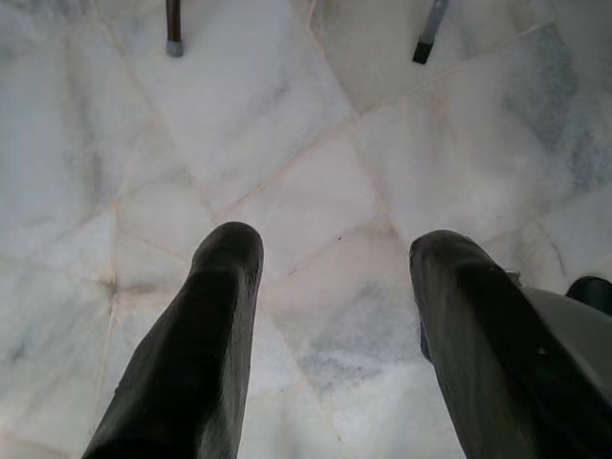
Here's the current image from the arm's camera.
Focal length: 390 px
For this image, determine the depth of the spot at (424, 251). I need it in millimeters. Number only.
96
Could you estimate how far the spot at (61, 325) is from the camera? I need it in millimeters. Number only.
664
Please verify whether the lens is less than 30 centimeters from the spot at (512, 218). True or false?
False
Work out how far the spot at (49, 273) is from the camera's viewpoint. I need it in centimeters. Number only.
66.2
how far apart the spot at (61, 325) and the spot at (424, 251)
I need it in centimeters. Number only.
74.8
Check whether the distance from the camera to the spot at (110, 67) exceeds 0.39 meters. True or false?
True
